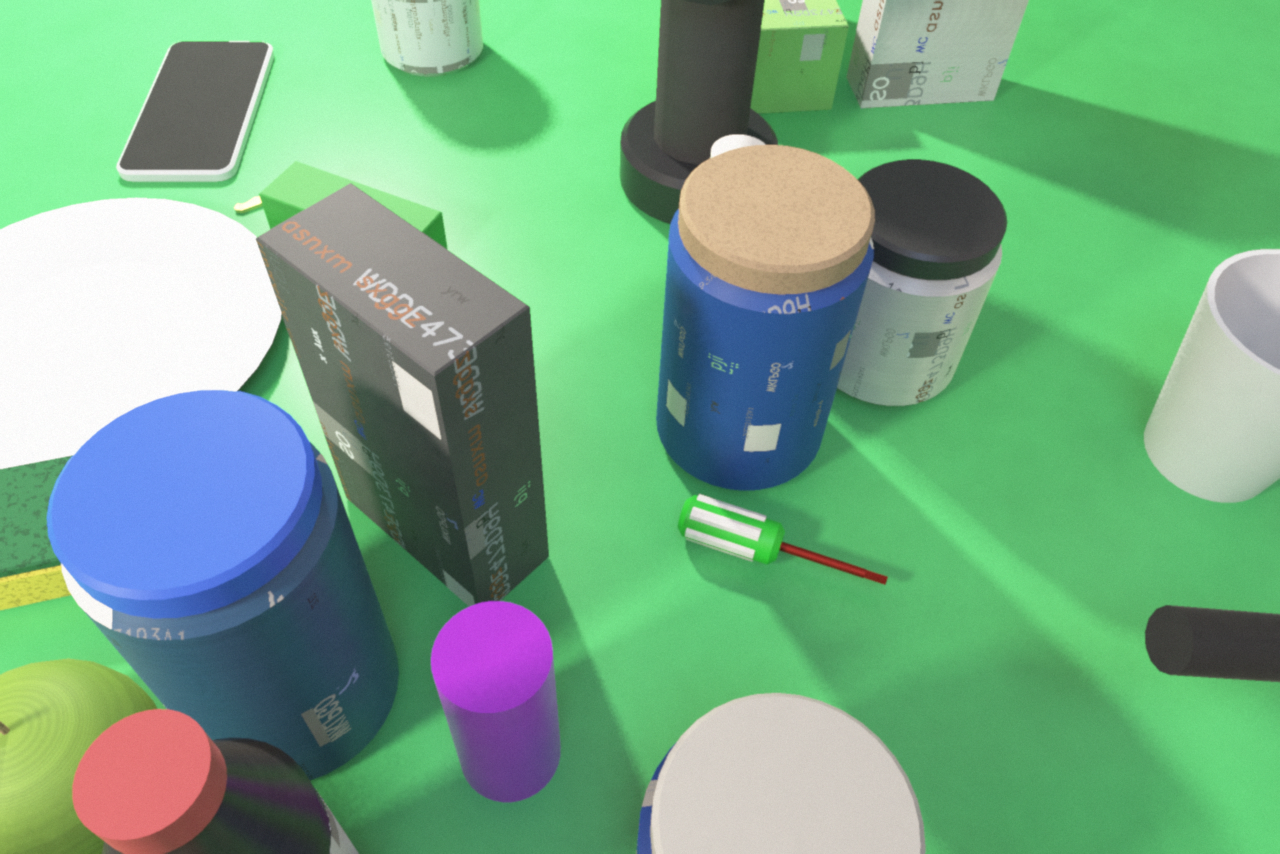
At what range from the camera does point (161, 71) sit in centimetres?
67.9

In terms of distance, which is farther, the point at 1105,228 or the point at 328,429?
the point at 1105,228

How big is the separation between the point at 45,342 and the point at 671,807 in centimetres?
42.5

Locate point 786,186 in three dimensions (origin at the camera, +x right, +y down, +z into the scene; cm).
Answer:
(5.9, -9.7, 40.7)

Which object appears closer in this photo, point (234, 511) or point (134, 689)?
point (234, 511)

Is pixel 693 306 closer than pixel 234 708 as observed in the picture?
No

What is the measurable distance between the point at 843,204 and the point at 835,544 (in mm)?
162

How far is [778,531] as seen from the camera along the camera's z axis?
45.4 centimetres

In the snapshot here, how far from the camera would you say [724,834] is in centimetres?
30.1

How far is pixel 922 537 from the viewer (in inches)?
18.86

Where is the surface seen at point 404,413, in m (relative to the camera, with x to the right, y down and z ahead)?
(-0.083, -0.005, 0.357)

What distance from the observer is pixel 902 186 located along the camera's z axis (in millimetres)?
476

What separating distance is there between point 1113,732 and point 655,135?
398 mm

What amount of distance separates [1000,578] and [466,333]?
0.921 ft

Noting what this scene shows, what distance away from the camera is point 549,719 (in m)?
0.361

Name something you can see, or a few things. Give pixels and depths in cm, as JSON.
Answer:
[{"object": "plate", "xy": [122, 316], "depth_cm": 54.5}, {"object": "cylinder", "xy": [499, 698], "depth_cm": 33.0}]

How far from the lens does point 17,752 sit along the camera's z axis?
1.093ft

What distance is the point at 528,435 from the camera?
386 mm
